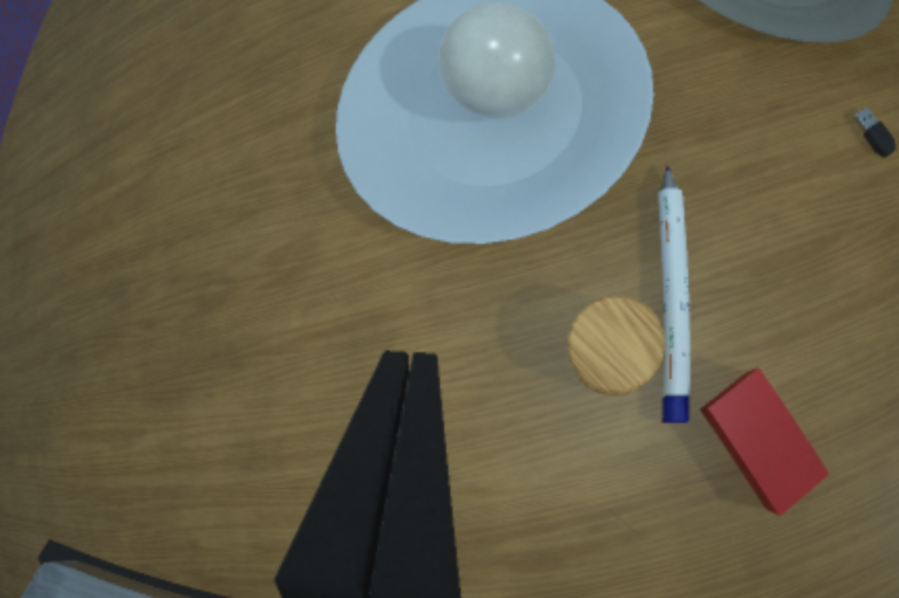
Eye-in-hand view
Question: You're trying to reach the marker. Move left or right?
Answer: right

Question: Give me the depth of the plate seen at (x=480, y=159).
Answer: 30.6 centimeters

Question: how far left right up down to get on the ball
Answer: right 3.2 centimeters, up 7.4 centimeters

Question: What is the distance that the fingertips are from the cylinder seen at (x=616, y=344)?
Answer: 11.2 centimeters

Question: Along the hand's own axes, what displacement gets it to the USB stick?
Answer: right 25.8 centimeters, up 5.5 centimeters, forward 11.9 centimeters

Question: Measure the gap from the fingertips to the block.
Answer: 16.9 centimeters

